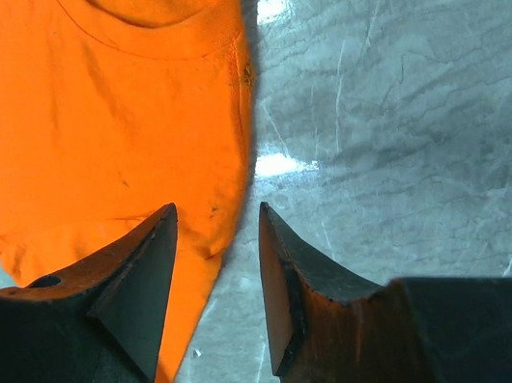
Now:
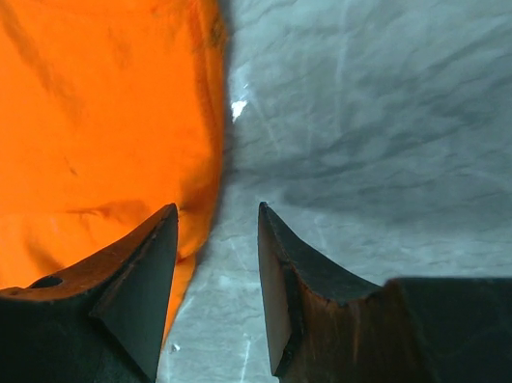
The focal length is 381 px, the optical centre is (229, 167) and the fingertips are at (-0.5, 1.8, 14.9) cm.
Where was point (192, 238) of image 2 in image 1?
[217, 241]
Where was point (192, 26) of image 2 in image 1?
[231, 67]
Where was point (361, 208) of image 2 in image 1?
[358, 212]
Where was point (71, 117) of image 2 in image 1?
[130, 138]
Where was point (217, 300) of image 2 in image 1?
[238, 302]
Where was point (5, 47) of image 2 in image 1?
[85, 84]
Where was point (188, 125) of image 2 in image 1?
[223, 143]
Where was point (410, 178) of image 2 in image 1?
[395, 185]
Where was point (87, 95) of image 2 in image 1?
[144, 120]
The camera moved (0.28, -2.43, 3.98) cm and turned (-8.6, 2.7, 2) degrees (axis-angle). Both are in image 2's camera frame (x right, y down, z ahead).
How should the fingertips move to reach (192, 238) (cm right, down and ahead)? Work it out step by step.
Match in image 1: (217, 241)
Lens distortion: small
Without the rotation = (217, 241) rotated by (8.6, -2.7, -2) degrees = (201, 184)
Parallax in y = 184 - 238 = -54 px
Pixels from centre = 184 - 167 = 17 px
Depth = (focal length · move down - pixels from centre · move ahead) / parallax = (381 · (-2.43) - 17 · 3.98) / (-54) = (-925.83 - 67.66) / (-54) = -993.49 / (-54) = 18.4 cm
Right of the camera = (x - centre x) · depth / focal length = (192 - 229) · 18.4 / 381 = -1.8 cm
Down from the camera = (y - centre y) · depth / focal length = (238 - 167) · 18.4 / 381 = 3.4 cm
Offset = (right, down, depth) - fingertips = (-1.8, 3.4, 18.4) - (-0.5, 1.8, 14.9) = (-1.3, 1.6, 3.5) cm
Between the fingers? no
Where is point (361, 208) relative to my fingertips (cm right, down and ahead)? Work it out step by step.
Match in image 1: (358, 212)
Lens distortion: small
Without the rotation = (358, 212) rotated by (8.6, -2.7, -2) degrees = (338, 150)
Parallax in y = 150 - 208 = -58 px
Pixels from centre = 150 - 167 = -17 px
Depth = (focal length · move down - pixels from centre · move ahead) / parallax = (381 · (-2.43) - (-17) · 3.98) / (-58) = (-925.83 - (-67.66)) / (-58) = -858.17 / (-58) = 14.8 cm
Right of the camera = (x - centre x) · depth / focal length = (361 - 229) · 14.8 / 381 = 5.1 cm
Down from the camera = (y - centre y) · depth / focal length = (208 - 167) · 14.8 / 381 = 1.6 cm
Offset = (right, down, depth) - fingertips = (5.1, 1.6, 14.8) - (-0.5, 1.8, 14.9) = (5.6, -0.2, -0.1) cm
Between the fingers? no
